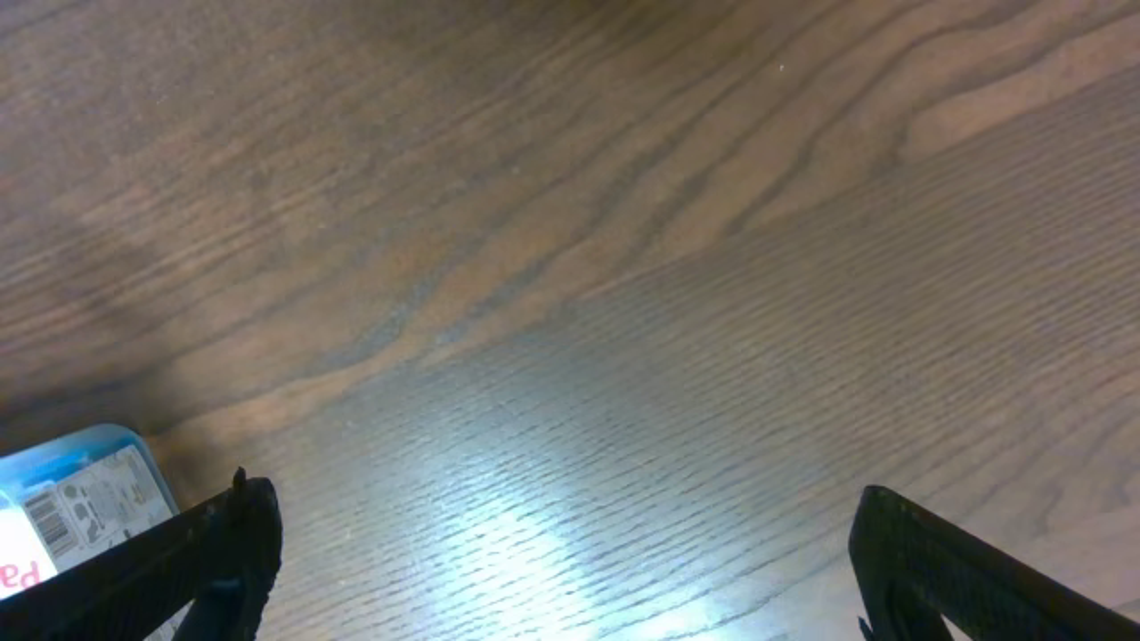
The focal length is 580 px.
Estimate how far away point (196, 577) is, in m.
0.075
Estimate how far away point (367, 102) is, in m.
0.240
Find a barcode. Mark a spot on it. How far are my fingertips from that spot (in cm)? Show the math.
Where the fingertips would meet: at (563, 530), depth: about 9.5 cm
Barcode: at (41, 508), depth: about 20.7 cm
Forward = object depth - fingertip depth = 20.7 - 9.5 = 11.2 cm
Right of the fingertips: about -18.9 cm
Down from the fingertips: about 3.4 cm
Total distance = sqrt(forward^2 + right^2 + down^2) = sqrt(11.2^2 + (-18.9)^2 + 3.4^2) = 22.2 cm
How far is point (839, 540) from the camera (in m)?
0.260
